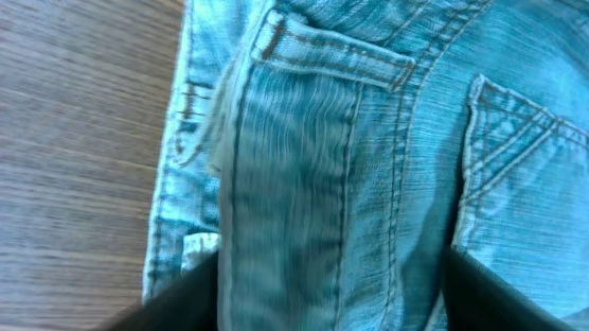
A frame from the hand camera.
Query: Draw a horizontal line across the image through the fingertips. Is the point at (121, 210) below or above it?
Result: above
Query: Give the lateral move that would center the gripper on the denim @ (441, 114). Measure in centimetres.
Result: 4.9 centimetres to the right
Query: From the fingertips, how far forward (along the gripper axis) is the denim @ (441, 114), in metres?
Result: 0.083 metres
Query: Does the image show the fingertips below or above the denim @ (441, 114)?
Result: below
